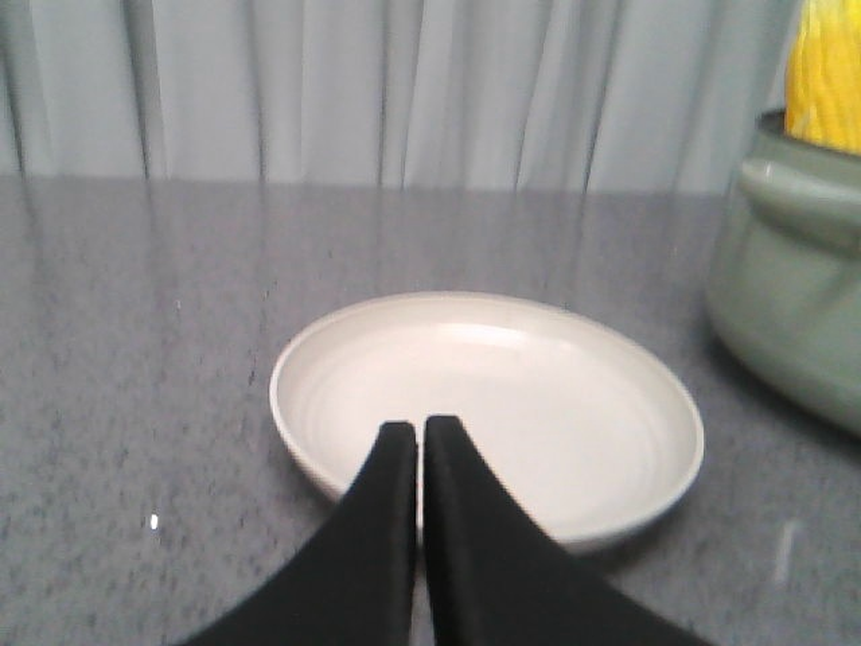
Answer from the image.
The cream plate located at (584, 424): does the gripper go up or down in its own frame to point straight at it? It's down in the gripper's frame.
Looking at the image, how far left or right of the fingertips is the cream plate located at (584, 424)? Approximately 8.5 centimetres to the right.
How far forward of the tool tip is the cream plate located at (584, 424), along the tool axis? 17.6 centimetres more.
